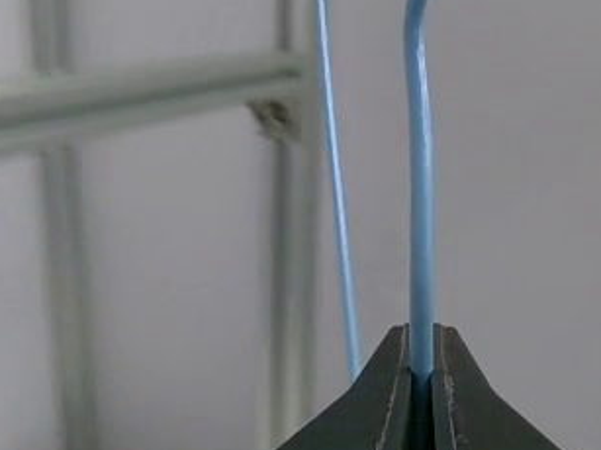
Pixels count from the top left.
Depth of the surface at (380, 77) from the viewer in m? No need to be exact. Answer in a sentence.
Relative to the camera, the surface at (380, 77) sits at a depth of 0.63 m.
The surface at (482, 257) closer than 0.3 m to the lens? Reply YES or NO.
NO
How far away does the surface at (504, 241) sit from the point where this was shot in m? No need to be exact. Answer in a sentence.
The surface at (504, 241) lies at roughly 0.59 m from the camera.
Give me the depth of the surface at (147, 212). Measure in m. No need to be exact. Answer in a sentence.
Judging by eye, the surface at (147, 212) is 0.85 m from the camera.
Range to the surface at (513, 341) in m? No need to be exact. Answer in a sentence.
From the lens, the surface at (513, 341) is about 0.63 m away.
